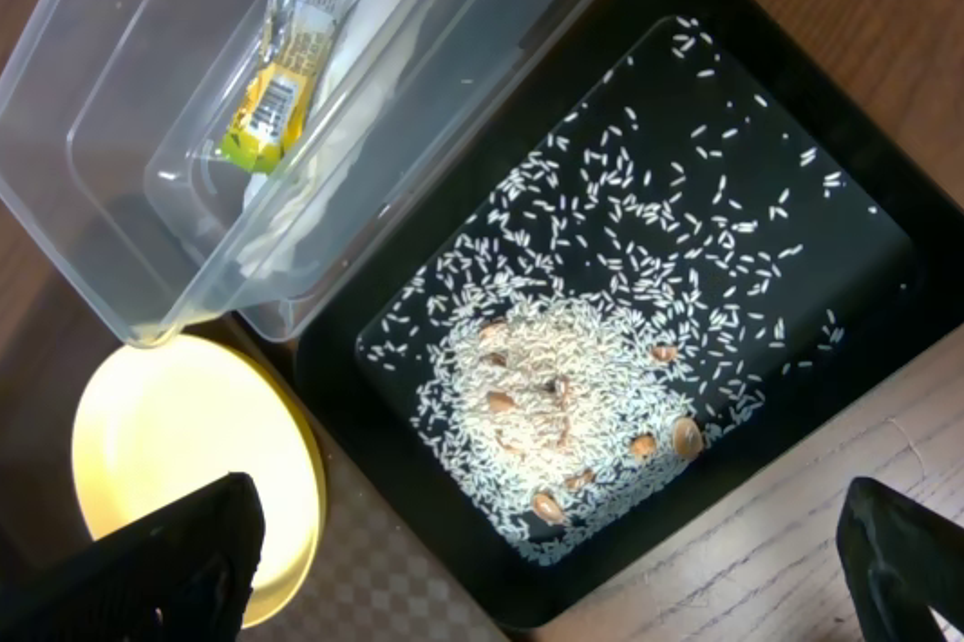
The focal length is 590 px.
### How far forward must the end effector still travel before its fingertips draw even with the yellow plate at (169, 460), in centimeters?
Still 22.9 cm.

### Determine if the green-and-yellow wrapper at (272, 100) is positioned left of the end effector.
yes

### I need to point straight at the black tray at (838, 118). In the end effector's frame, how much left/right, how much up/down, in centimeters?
Shift 12.2 cm right and 4.4 cm up.

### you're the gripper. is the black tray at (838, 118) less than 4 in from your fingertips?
no

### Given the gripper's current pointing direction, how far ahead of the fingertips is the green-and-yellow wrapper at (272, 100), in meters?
About 0.226 m.

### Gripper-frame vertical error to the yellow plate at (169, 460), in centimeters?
The gripper should go 17.1 cm down.

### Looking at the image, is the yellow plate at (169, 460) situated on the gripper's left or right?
Looks like left.

